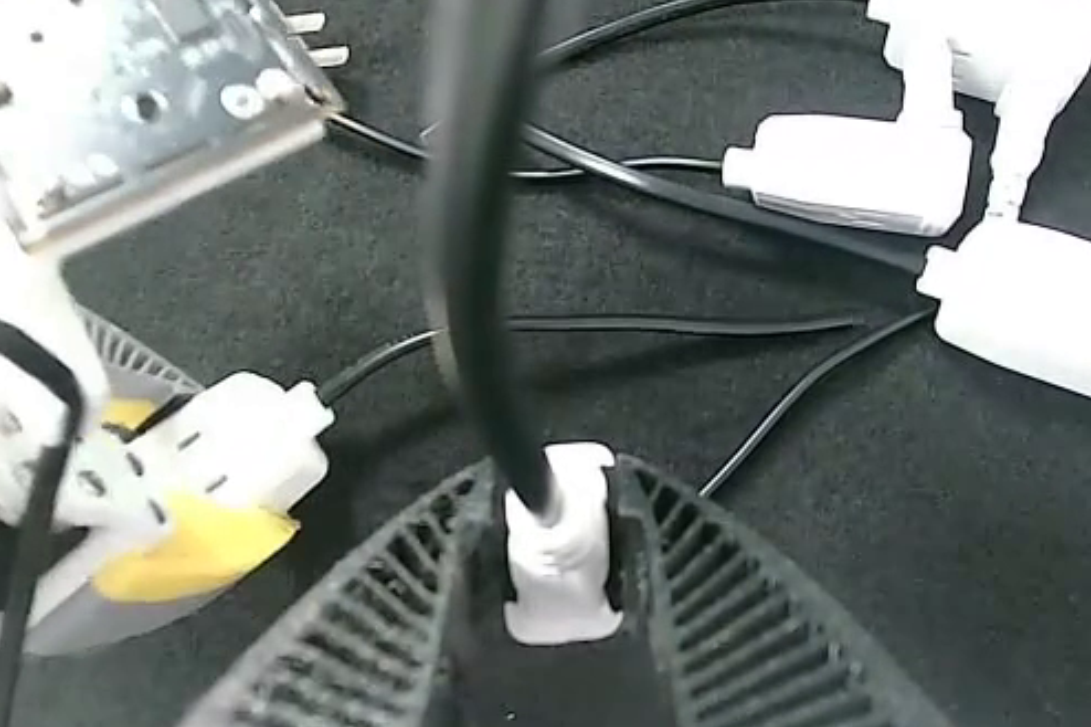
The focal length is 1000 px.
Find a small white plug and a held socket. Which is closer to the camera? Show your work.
Small white plug: at (555, 555), depth ~ 12.3 cm
Held socket: at (210, 454), depth ~ 21.3 cm
Depths: 12.3 < 21.3
Answer: small white plug
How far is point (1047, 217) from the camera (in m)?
0.250
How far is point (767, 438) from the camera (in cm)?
23.4
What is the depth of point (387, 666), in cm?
9.4
